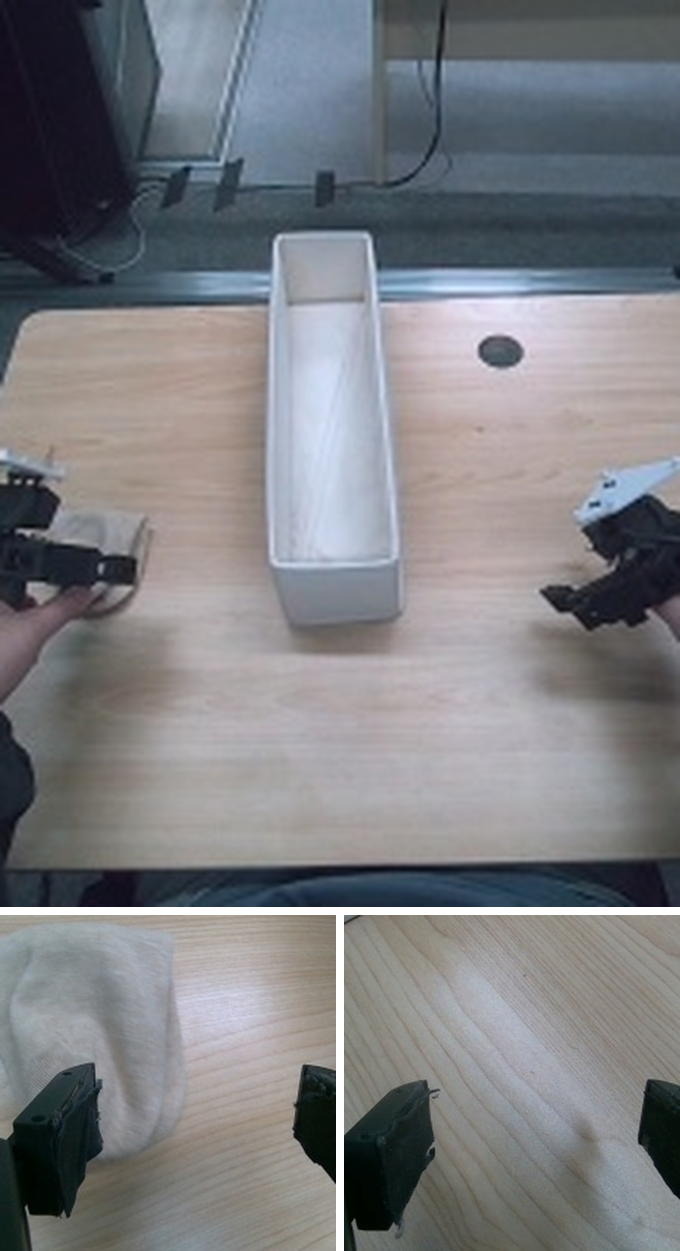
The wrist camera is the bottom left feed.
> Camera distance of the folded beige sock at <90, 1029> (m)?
~0.144 meters
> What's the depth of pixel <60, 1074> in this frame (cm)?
~9.4 centimeters
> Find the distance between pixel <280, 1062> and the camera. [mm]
~176 millimeters
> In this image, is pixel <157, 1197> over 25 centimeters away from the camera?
No
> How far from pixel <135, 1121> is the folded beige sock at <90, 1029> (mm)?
~47 millimeters
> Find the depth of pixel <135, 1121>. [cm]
~14.7 centimeters
